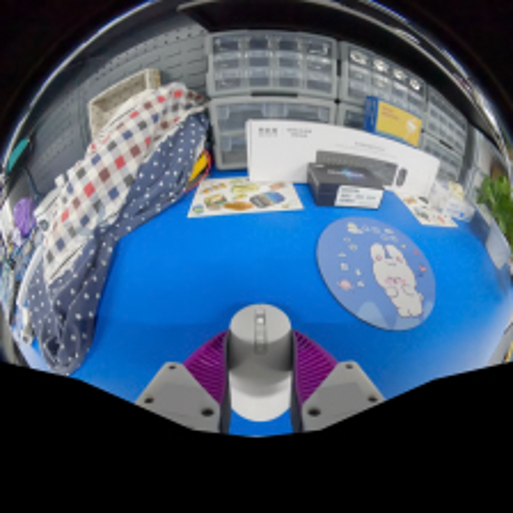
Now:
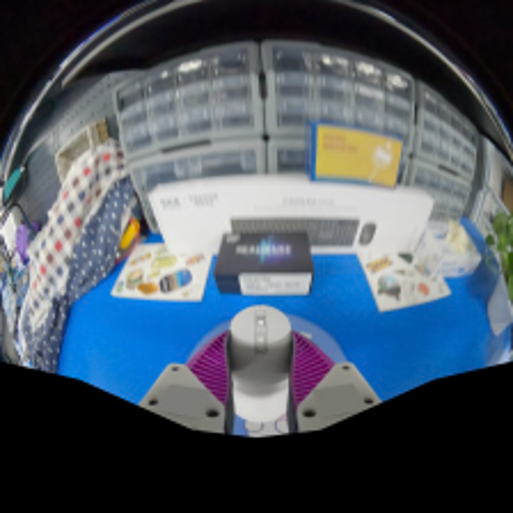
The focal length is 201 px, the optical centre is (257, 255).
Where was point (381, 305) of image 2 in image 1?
[420, 221]
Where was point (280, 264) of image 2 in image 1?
[362, 182]
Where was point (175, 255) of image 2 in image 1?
[254, 183]
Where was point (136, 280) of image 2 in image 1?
[218, 202]
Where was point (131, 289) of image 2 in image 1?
[215, 209]
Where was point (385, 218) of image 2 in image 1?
[412, 168]
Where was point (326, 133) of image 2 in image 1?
[382, 105]
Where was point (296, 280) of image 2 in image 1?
[374, 194]
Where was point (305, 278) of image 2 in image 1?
[379, 193]
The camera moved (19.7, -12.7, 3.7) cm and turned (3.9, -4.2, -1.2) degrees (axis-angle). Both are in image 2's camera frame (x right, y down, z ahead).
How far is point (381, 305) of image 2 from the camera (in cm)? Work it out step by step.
Same point in image 1: (420, 221)
Lens distortion: too large to triangulate
Estimated depth ≈ 27.2 cm
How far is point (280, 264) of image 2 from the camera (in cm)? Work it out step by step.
Same point in image 1: (362, 182)
Lens distortion: too large to triangulate
Estimated depth ≈ 28.5 cm
